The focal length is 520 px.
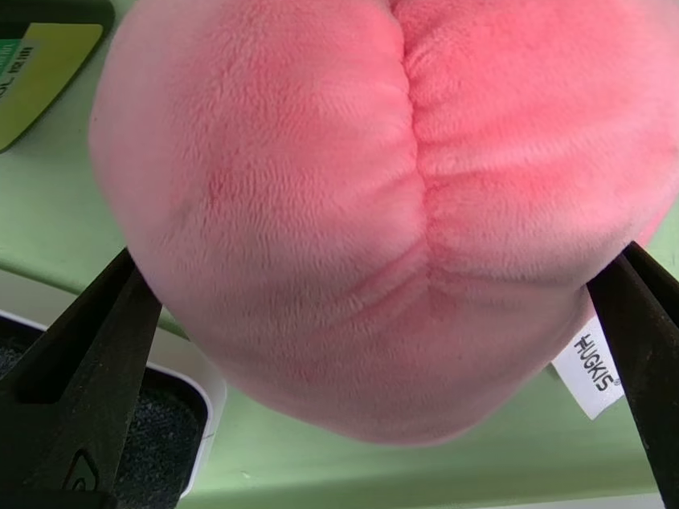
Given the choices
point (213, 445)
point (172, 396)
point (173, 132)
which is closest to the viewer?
point (173, 132)

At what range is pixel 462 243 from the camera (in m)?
0.083

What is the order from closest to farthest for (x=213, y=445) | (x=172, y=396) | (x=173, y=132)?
1. (x=173, y=132)
2. (x=172, y=396)
3. (x=213, y=445)

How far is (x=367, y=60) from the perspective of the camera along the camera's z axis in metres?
0.079

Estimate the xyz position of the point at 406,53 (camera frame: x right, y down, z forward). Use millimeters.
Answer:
(10, -31, 82)

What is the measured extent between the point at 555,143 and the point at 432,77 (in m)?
0.022

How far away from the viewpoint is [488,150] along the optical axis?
0.081m

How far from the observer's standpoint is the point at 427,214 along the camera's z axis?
0.272ft

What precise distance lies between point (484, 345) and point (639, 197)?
35 millimetres

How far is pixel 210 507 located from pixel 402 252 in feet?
0.567

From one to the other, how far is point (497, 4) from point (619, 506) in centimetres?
18.8

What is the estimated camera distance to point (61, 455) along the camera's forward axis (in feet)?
0.216

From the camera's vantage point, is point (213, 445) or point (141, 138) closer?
point (141, 138)

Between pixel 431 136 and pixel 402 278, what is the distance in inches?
0.90

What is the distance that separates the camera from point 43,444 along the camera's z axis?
0.063 metres

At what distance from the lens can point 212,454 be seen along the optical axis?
0.200 meters

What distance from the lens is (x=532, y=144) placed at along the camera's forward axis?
0.081 m

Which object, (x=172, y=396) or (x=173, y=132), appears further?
(x=172, y=396)

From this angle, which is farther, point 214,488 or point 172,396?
point 214,488

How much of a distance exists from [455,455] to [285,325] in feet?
0.421

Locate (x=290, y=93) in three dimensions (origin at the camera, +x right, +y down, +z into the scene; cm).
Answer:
(-0.7, -2.4, 7.8)

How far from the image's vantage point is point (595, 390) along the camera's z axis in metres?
0.163

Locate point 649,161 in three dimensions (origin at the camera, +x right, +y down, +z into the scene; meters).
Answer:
(0.050, -0.015, 0.086)
